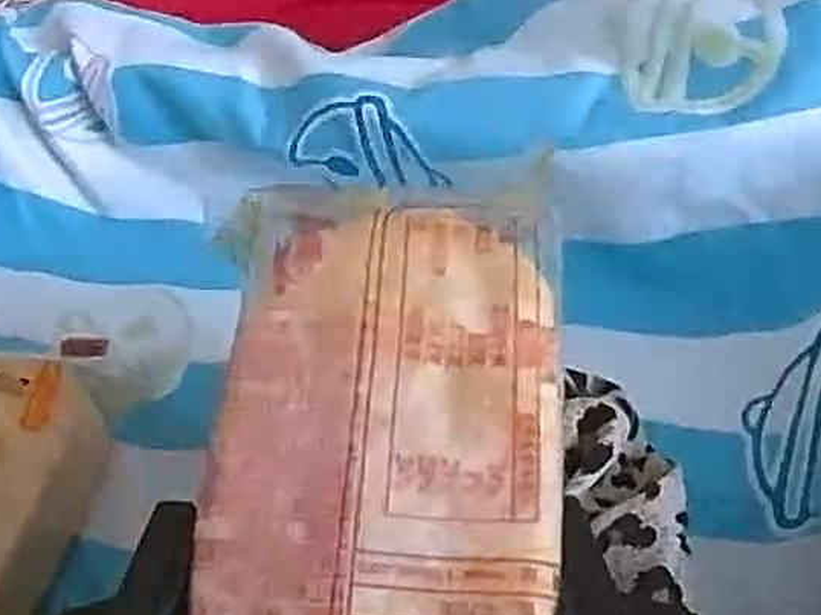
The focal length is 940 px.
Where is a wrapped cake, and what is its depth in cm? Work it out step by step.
Location: (385, 531)
Opposite edges: (198, 520), (560, 537)
Size in pixels = √((560 - 198)² + (537 - 520)²) = 362 px
Actual size ≈ 3.7 cm
Distance = focal length × actual size / size in pixels = 940 × 3.7 / 362 = 9.6 cm
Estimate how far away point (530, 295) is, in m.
0.108
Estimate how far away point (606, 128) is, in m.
0.183
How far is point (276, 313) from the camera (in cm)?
10.8
